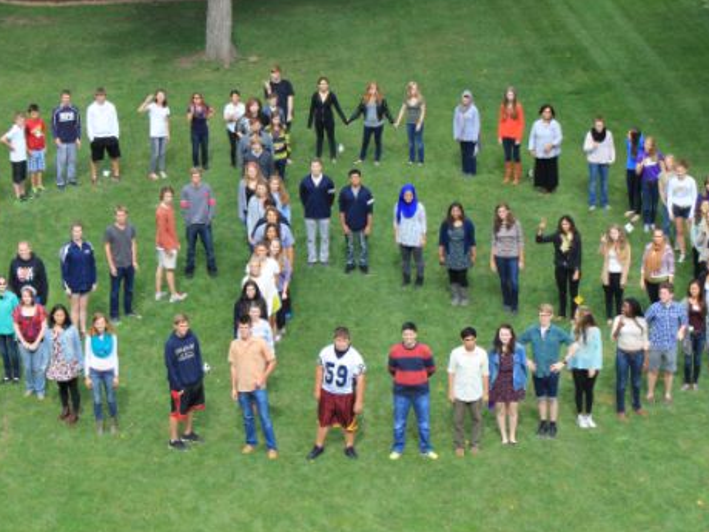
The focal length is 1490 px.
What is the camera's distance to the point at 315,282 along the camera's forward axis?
23.6 metres

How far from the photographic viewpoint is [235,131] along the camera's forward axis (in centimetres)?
2687

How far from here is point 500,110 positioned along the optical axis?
1100 inches

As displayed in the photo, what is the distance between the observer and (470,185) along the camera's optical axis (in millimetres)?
26756

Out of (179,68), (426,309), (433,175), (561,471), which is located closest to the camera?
(561,471)

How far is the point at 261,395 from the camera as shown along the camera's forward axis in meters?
18.8

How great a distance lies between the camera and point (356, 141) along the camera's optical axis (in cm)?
2858

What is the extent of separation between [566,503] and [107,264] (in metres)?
9.41

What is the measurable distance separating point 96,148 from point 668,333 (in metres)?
11.4

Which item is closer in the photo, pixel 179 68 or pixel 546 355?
pixel 546 355

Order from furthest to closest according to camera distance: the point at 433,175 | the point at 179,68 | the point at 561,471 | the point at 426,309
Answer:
the point at 179,68, the point at 433,175, the point at 426,309, the point at 561,471

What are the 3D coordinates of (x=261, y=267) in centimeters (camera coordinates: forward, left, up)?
(2093, 131, -2)

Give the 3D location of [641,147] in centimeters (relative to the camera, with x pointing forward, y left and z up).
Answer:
(2518, -482, 199)

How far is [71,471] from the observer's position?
18.7 m

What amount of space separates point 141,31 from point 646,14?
12000 millimetres

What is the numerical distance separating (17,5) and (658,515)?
82.5 feet

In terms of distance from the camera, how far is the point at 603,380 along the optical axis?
68.8ft

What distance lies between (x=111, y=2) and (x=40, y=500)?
72.3 feet

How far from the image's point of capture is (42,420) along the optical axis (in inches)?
784

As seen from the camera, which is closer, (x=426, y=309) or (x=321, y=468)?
(x=321, y=468)

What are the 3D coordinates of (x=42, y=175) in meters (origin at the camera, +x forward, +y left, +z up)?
(27.09, 5.68, 1.65)

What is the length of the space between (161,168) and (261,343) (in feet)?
30.3

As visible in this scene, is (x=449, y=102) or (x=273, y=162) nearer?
(x=273, y=162)
